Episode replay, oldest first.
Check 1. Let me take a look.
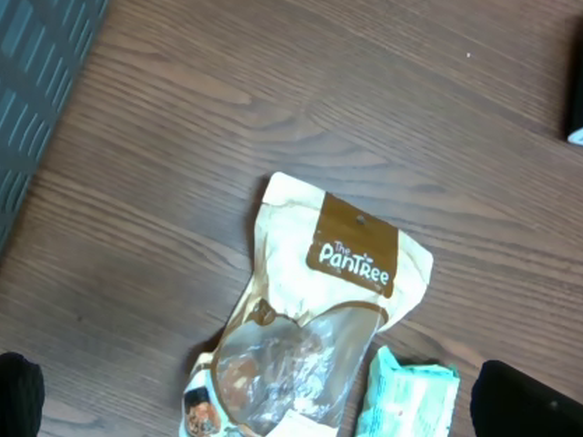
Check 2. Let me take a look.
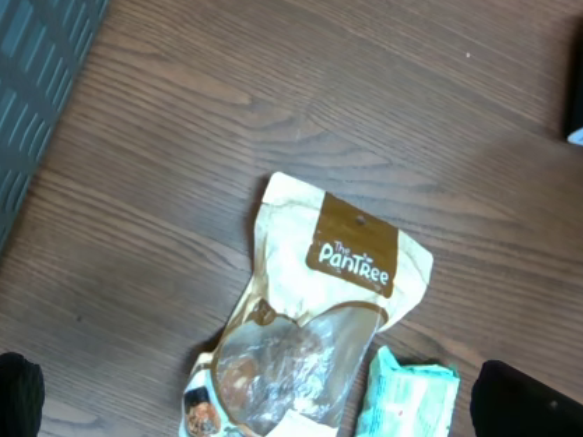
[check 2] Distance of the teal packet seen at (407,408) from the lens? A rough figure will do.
The depth is 0.36m.
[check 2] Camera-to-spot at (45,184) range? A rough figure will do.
Somewhere near 0.34m.
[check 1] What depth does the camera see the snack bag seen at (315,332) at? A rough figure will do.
I'd estimate 0.34m.
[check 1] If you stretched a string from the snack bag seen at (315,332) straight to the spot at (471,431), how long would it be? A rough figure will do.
They're about 0.19m apart.
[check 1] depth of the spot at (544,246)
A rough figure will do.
The camera is 0.43m from the spot at (544,246).
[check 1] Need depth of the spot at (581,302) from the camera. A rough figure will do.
Maybe 0.43m.
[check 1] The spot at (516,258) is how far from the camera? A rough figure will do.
It's 0.42m away.
